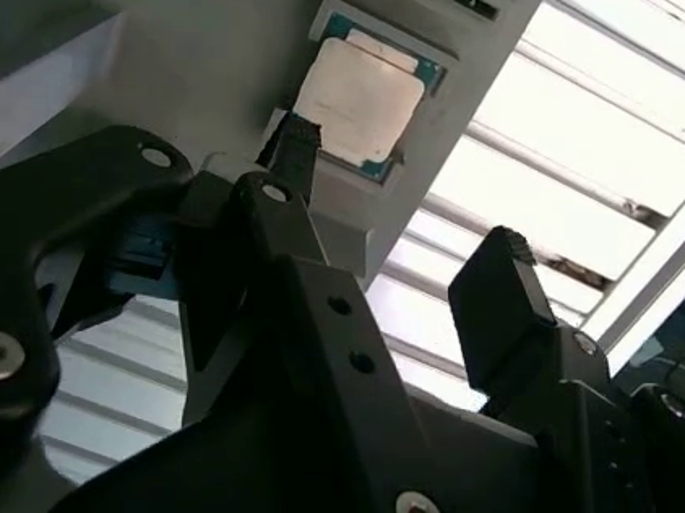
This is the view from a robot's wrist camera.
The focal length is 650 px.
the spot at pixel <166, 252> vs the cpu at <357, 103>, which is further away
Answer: The cpu at <357, 103>.
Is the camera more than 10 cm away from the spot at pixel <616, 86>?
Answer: Yes.
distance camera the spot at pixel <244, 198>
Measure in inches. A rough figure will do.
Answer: About 4 in.
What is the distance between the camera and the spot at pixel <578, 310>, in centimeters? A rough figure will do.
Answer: About 32 cm.
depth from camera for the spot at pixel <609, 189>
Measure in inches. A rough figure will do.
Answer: About 11 in.
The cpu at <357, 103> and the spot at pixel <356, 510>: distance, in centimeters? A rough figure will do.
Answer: About 20 cm.
